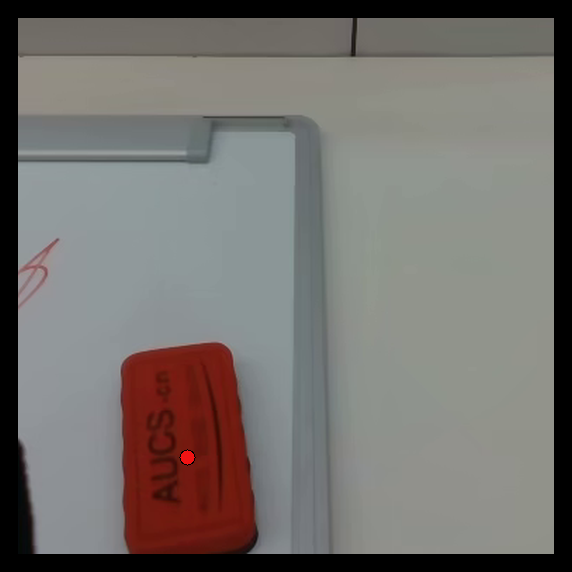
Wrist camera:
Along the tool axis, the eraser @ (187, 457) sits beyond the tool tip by 21.7 cm.
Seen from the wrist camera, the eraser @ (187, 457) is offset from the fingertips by 5.2 cm left.
